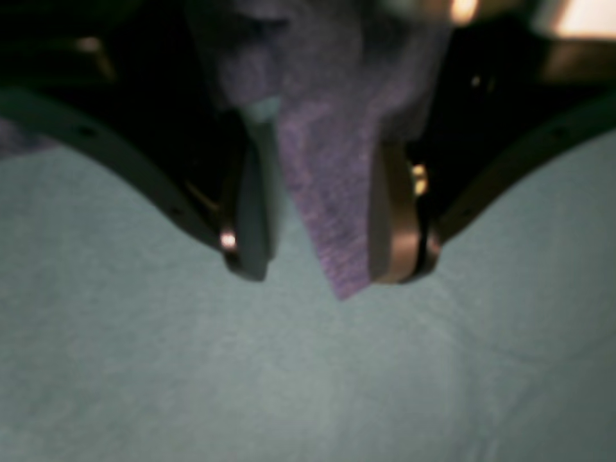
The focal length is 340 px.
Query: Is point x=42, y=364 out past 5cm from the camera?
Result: yes
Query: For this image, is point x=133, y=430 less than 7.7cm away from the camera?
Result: no
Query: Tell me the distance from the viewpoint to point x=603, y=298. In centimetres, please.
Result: 24.5cm
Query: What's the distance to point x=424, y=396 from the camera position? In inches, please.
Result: 6.8in
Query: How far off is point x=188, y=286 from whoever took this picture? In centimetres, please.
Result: 11.6cm
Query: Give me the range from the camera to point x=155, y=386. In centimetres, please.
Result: 11.5cm
